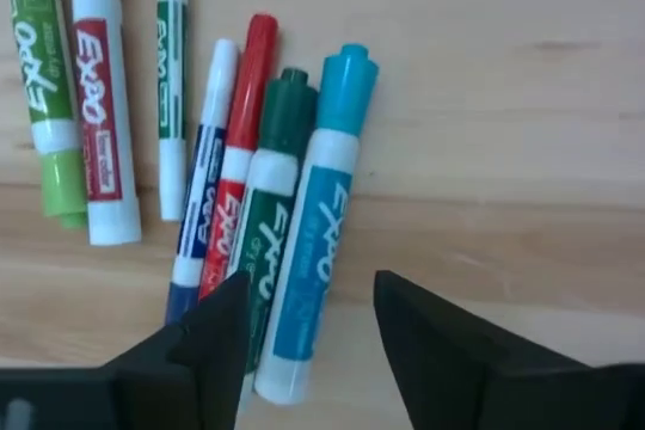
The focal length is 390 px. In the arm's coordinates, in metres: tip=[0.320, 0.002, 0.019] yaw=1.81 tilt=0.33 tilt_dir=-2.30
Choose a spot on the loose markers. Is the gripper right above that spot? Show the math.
Loose markers: pixel (239, 179)
Going straight down, the gripper lands at: (319, 269)
Offset right in the image ≈ -0.029 m
Offset up in the image ≈ 0.029 m
Image right, in the arm's axes = (cos(yaw), sin(yaw)) = (cos(1.81), sin(1.81)) = (-0.237, 0.972)
Image up, in the arm's axes = (-sin(yaw), cos(yaw)) = (-0.972, -0.237)
Move = offset right * image right + offset up * image up = -0.029 * (-0.237, 0.972) + 0.029 * (-0.972, -0.237) = (-0.021, -0.035) m
Target = tip + move = (0.320, 0.002) + (-0.021, -0.035) = (0.299, -0.033) m
Distance to move = sqrt((-0.021)^2 + (-0.035)^2) = 0.041 m
Lined up (within 0.02 m)? 0.041 >= 0.02, so no
